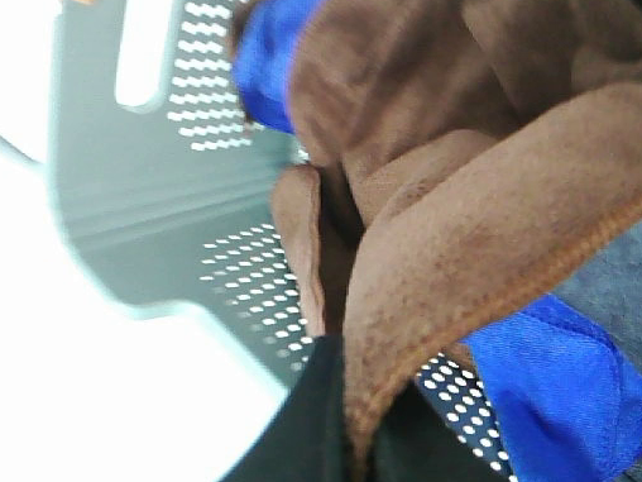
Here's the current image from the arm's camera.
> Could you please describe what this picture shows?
A close-up view shows brown and bright blue fabric, with some greyish-blue material, bunched up in a pale grey-green basket with many small holes.
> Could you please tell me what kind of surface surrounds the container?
The container is surrounded by a plain, bright white surface.
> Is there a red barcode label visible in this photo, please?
No, there is no red barcode label in view.
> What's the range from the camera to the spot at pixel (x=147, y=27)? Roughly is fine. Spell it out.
three hundred twenty-one millimetres
